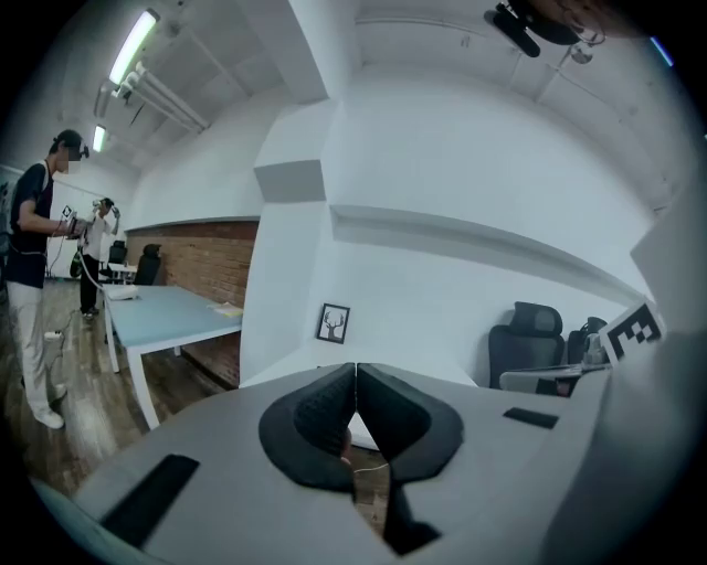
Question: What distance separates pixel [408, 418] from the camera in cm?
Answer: 6.1 cm

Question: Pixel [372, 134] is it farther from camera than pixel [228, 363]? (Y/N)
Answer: N

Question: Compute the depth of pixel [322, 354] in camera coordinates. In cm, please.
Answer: 69.2 cm

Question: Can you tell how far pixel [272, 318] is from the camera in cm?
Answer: 78.4 cm

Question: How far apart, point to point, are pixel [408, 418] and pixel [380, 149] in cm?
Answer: 103.9 cm

